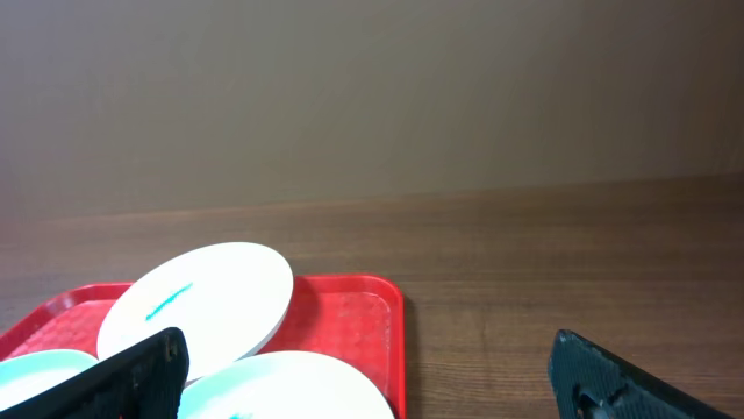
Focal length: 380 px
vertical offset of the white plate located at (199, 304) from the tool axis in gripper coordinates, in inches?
7.5 inches down
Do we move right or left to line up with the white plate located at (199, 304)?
Left
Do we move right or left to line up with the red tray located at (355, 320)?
Left
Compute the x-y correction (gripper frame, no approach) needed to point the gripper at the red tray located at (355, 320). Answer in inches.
0.6 inches left, 7.1 inches down
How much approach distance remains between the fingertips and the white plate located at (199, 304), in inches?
9.9 inches
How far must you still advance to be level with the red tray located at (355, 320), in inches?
8.5 inches
